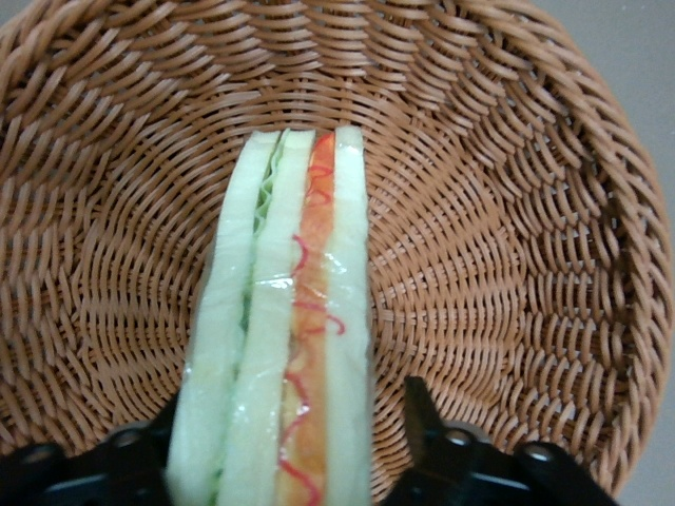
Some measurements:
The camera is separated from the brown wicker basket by 7.6 inches.
